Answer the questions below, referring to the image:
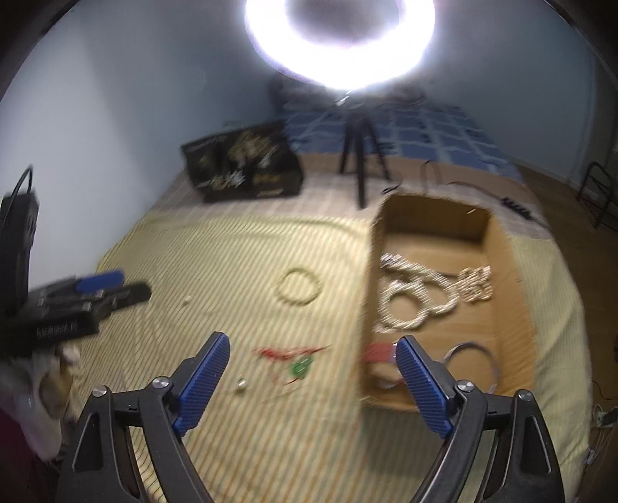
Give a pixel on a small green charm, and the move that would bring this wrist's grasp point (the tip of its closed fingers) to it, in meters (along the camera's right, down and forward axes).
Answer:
[301,369], offset (-0.011, 0.070, 0.106)

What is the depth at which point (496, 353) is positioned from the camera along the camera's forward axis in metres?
0.19

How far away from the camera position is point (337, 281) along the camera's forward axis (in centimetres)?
30.1

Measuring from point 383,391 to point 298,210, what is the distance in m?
0.32

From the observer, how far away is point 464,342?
210 millimetres

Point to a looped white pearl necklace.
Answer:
(409,302)

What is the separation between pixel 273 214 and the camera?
413mm

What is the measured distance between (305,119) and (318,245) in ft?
2.52

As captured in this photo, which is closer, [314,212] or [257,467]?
[257,467]

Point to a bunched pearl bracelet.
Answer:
(477,284)

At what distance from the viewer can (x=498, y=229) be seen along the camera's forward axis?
242 millimetres

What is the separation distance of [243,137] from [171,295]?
29.7 cm

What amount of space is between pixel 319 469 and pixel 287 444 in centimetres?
4.0

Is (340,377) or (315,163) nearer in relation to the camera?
(340,377)

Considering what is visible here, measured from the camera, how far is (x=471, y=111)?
3.376ft

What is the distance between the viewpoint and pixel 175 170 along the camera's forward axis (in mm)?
596

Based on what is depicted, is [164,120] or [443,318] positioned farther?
[164,120]

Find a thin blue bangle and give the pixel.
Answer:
[469, 352]

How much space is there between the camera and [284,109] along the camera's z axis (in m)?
1.00

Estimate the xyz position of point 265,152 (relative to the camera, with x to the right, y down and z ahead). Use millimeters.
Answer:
(-81, -209, 387)

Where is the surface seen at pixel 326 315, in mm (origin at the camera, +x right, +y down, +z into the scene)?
(18, 54, 272)
